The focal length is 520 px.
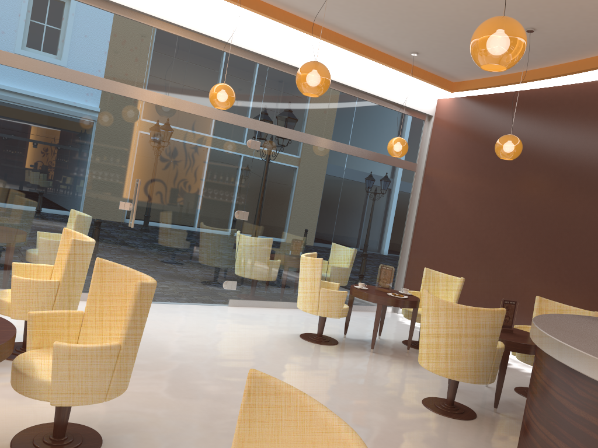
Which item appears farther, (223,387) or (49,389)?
(223,387)

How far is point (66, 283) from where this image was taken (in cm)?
404

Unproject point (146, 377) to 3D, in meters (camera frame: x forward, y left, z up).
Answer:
(4.13, 1.22, -1.23)

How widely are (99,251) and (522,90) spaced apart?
628 centimetres

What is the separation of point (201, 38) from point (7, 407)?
4905 mm

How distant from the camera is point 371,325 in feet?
25.1

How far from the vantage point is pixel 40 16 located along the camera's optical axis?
5599 mm

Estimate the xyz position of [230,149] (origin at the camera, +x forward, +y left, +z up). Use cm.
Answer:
(703, 93, 102)

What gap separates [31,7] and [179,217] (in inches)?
113

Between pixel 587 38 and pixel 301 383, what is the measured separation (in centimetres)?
497

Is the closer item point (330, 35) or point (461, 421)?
point (461, 421)

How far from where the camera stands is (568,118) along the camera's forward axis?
22.7 feet

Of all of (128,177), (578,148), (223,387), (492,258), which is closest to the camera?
(223,387)

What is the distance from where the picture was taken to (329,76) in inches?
170

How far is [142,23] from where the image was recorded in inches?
244

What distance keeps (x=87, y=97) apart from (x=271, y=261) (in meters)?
3.30

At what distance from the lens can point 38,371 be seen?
2718 mm

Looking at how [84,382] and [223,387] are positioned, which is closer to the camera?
[84,382]

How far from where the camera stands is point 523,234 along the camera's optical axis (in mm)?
7278

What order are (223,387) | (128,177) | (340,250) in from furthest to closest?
(340,250) → (128,177) → (223,387)

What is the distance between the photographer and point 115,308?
3222 mm

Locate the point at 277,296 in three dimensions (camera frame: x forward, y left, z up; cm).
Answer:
(774, 32, -109)

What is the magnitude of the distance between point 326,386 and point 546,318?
2.03 meters
